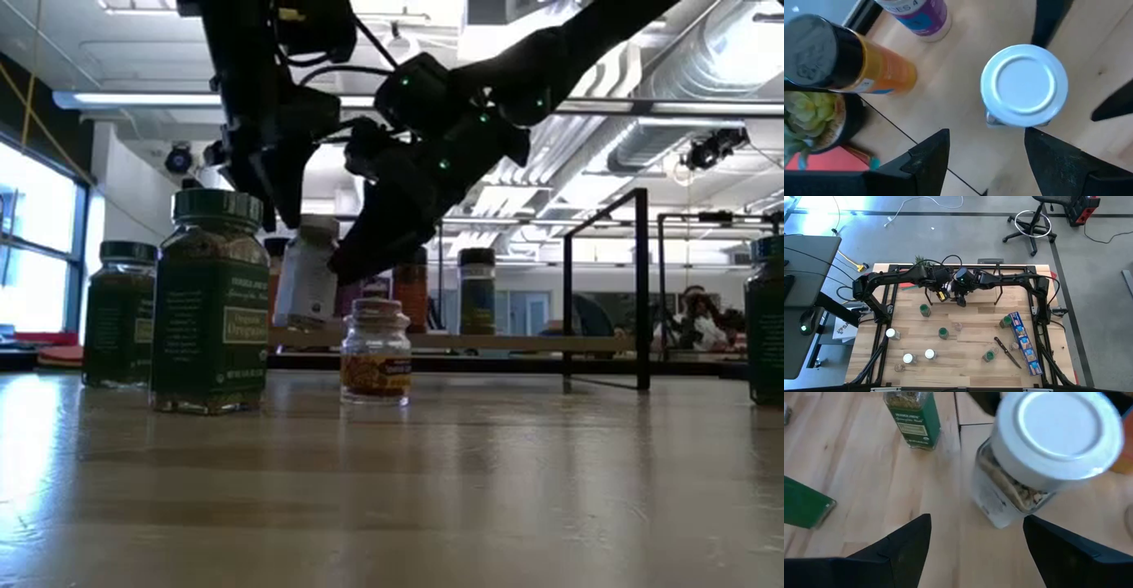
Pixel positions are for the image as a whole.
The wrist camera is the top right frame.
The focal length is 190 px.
What is the depth gap between the gripper fingertips and the purple-labelled jar at (919, 17), along the approach direction only? Use m. -> roughly 0.072 meters
How much more must the gripper move forward for its fingers to be level with the small green plant at (810, 115)? Use m. -> roughly 0.086 meters
Please say distance from gripper finger tip until the black cap at (835, 57). Use m. -> roughly 0.100 meters
Estimate the sideways and vertical offset of the white-capped jar at (1024, 86) from the gripper's line of sight. Use m. -> right 0.018 meters; up 0.032 meters
Need depth of the white-capped jar at (1024, 86) from the camera. Use m. -> roughly 0.096 meters
